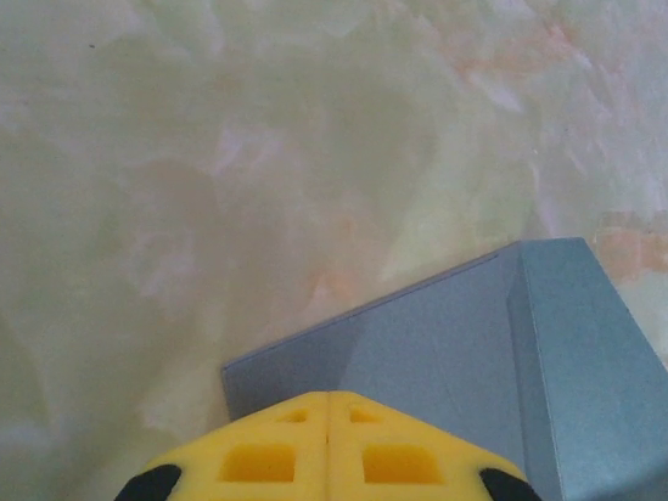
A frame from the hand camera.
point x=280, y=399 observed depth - 94 mm
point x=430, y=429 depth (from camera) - 76 mm
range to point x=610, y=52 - 220 mm
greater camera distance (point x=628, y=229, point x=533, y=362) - Point x=628, y=229
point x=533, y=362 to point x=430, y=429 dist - 82 mm
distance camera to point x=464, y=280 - 134 mm
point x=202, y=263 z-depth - 85 mm
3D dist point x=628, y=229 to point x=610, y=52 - 82 mm
